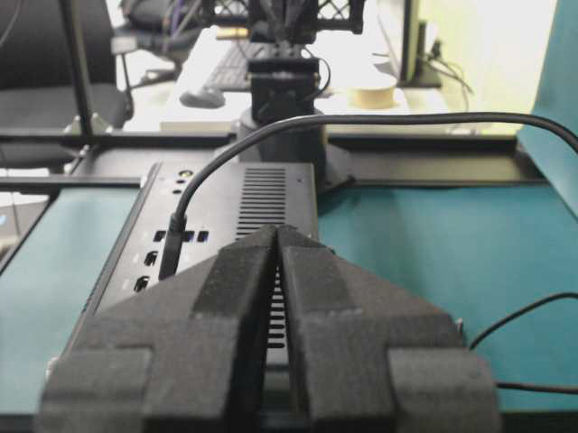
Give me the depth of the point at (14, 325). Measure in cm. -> 49.8 centimeters.
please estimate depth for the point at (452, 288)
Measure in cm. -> 56.3 centimeters.
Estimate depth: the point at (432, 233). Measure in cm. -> 64.6 centimeters.
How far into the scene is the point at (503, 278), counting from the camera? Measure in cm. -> 57.8 centimeters.
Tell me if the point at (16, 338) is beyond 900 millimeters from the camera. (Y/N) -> N.
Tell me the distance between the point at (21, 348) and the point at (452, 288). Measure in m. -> 0.386 meters.
